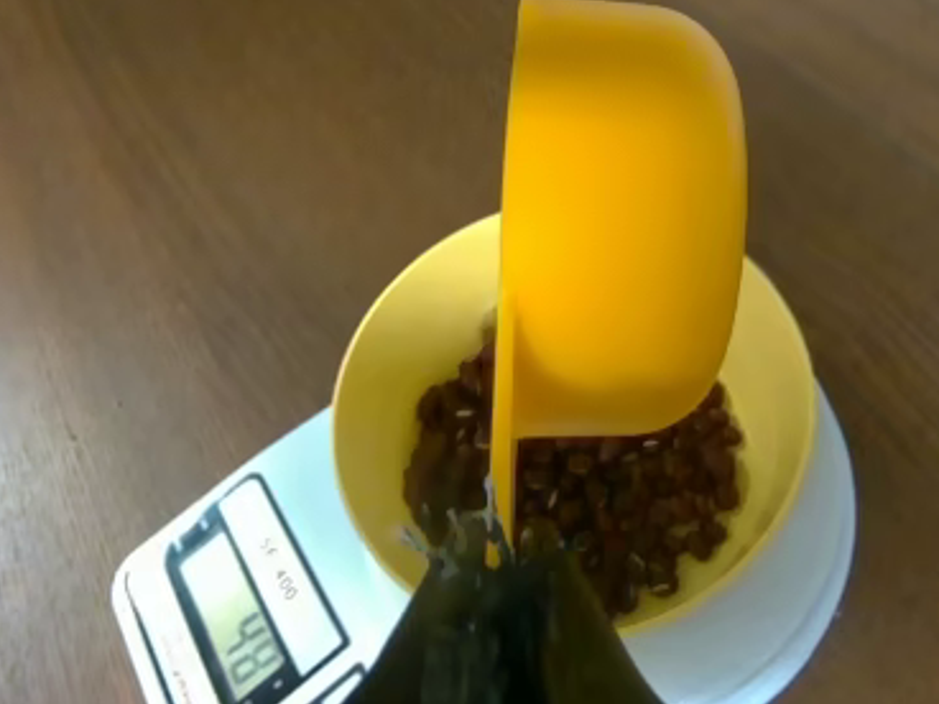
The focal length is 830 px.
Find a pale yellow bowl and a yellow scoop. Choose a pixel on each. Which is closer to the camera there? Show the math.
Pale yellow bowl: at (417, 332), depth ≈ 23.9 cm
Yellow scoop: at (621, 187), depth ≈ 10.7 cm
Compare the depths: 10.7 < 23.9
Closer: yellow scoop
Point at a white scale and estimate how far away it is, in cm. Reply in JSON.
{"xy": [258, 600], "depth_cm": 25.4}
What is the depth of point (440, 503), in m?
0.224
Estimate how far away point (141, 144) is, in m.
0.419
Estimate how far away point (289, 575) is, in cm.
25.5
